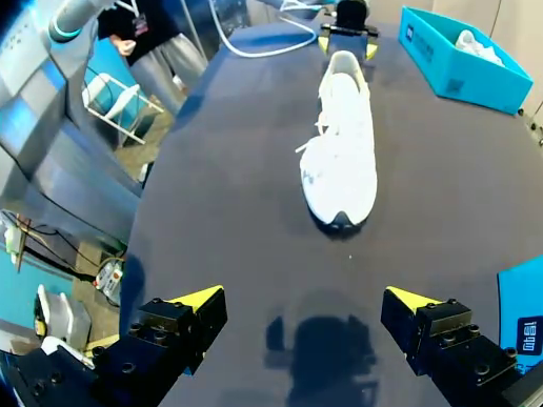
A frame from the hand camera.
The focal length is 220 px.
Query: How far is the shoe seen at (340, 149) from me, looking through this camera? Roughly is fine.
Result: ~25 cm
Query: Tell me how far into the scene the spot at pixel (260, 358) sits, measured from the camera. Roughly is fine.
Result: ~24 cm
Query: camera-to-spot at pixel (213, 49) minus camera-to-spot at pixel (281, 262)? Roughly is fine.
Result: ~154 cm
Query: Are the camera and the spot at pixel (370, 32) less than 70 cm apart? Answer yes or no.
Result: yes
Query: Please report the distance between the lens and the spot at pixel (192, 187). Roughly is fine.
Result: ~38 cm
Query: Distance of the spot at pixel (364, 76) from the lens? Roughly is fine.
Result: ~43 cm
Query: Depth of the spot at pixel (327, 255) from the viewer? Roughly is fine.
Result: ~28 cm
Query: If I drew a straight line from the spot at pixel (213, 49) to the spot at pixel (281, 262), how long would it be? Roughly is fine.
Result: ~235 cm
